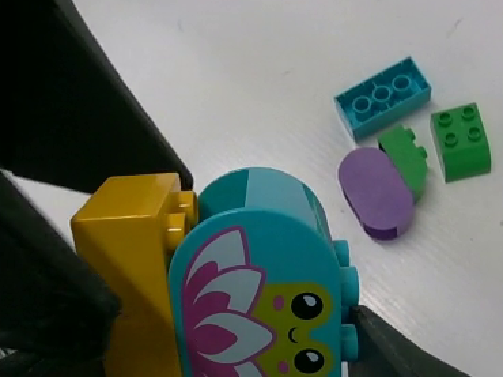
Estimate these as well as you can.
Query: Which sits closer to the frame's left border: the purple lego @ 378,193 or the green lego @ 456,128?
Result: the purple lego
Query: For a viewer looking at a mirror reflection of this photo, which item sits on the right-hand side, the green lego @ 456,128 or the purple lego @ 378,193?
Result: the purple lego
